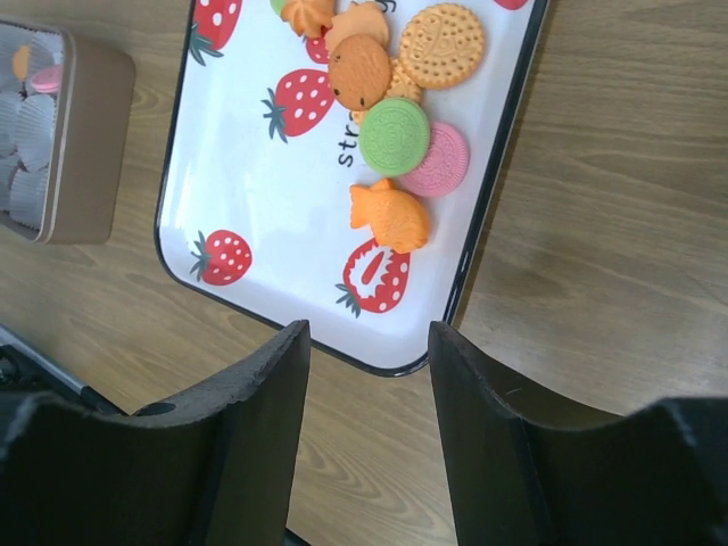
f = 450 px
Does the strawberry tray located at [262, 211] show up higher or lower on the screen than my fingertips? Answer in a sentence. The strawberry tray located at [262, 211] is higher in the camera image.
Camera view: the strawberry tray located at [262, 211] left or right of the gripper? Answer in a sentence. Relative to the gripper, the strawberry tray is on the left.
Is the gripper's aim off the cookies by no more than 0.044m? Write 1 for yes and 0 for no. 1
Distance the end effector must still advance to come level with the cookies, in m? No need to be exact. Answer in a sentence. For the fingertips to be even with the cookies, the arm must advance 0.15m.
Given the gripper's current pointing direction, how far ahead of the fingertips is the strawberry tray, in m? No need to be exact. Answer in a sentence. For the fingertips to be even with the strawberry tray, the arm must advance 0.17m.
